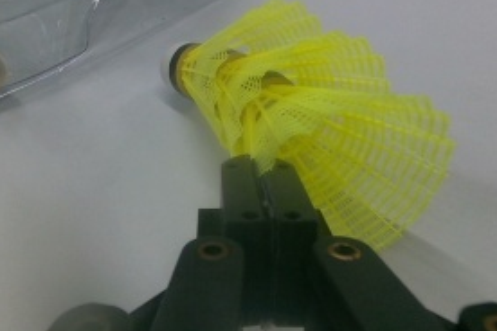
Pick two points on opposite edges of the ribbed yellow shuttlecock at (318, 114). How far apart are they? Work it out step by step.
Actual size ≈ 10.5 cm
Endpoints: (226, 29), (421, 211)
Apparent size = √((421 − 226)² + (211 − 29)²) = 267 px
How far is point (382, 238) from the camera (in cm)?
12.0
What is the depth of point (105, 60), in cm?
24.4
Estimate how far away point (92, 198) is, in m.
0.168
